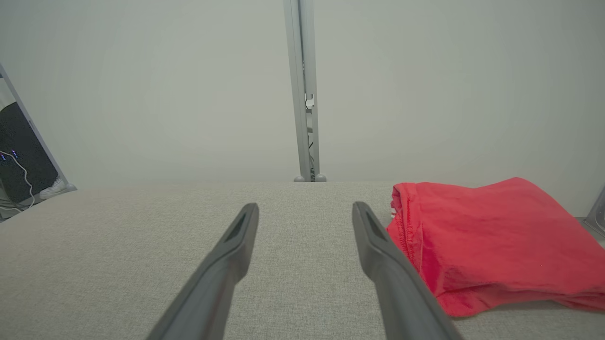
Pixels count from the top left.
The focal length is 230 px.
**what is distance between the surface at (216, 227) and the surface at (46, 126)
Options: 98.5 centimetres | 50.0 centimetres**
98.5 centimetres

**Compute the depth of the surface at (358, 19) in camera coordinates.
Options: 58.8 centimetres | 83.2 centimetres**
58.8 centimetres

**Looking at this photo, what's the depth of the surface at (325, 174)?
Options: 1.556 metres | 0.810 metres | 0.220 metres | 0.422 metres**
0.810 metres

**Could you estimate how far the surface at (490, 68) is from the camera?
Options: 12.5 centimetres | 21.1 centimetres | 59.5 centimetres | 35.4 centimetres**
59.5 centimetres

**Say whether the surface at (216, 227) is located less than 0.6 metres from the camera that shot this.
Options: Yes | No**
Yes

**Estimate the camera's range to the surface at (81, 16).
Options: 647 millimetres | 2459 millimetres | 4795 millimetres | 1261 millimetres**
647 millimetres

